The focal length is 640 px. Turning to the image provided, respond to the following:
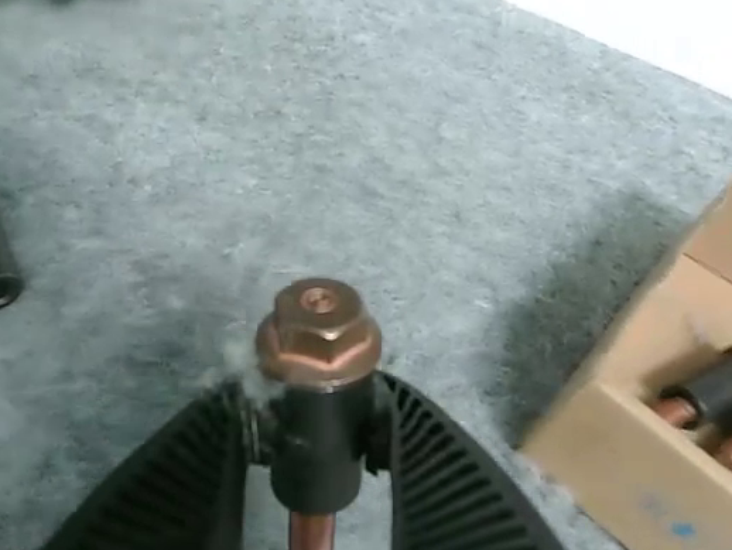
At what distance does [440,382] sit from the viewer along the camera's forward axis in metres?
0.224

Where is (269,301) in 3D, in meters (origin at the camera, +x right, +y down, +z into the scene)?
(-0.035, 0.010, 0.229)

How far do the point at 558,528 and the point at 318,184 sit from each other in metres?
0.160

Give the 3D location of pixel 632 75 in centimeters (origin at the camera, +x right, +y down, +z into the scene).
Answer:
(16.2, -12.2, 39.2)

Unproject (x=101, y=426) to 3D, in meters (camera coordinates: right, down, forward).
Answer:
(-0.079, 0.045, 0.189)

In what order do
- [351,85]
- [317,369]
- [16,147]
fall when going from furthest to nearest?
1. [351,85]
2. [16,147]
3. [317,369]

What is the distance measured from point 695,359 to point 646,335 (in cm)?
2.0

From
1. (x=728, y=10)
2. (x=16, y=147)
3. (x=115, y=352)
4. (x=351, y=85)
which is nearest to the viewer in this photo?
(x=115, y=352)

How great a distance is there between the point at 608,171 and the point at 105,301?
0.246 metres

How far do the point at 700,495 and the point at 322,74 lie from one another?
0.815 feet

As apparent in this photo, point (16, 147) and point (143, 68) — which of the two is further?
point (143, 68)

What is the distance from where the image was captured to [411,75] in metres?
0.342

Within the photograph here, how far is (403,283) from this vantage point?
0.248 m

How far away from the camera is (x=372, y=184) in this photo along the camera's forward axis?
28.1cm

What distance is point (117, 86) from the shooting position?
0.284m

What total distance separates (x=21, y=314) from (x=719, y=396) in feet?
0.782

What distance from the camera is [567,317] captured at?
10.11 inches

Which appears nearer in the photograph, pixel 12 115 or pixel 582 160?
pixel 12 115

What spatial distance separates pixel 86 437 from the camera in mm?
186

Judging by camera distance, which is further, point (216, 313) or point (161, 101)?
point (161, 101)

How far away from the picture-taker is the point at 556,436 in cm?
19.5

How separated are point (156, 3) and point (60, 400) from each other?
23.0cm

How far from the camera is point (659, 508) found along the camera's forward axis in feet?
0.599
